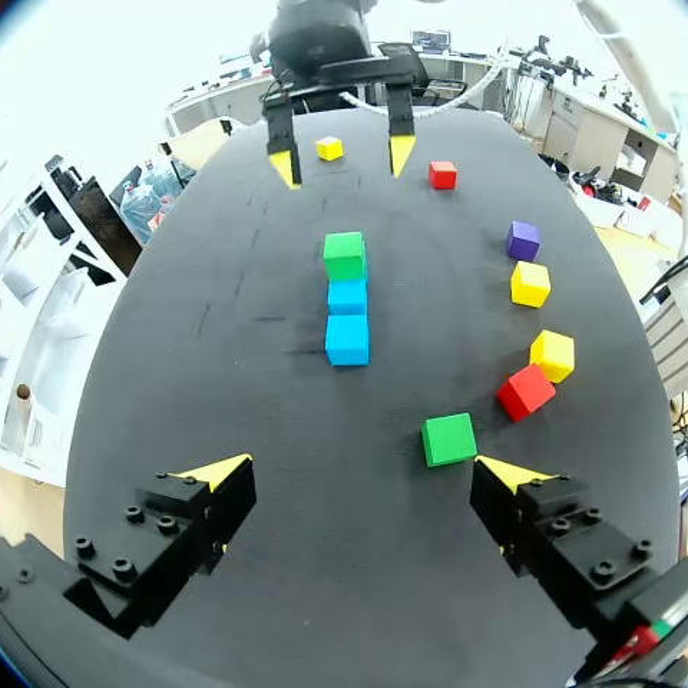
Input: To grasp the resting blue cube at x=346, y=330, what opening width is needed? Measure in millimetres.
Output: 32 millimetres
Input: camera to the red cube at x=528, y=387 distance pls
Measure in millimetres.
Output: 194 millimetres
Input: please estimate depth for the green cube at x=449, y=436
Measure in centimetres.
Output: 18.6 centimetres
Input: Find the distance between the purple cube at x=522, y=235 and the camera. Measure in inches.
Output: 10.4 inches
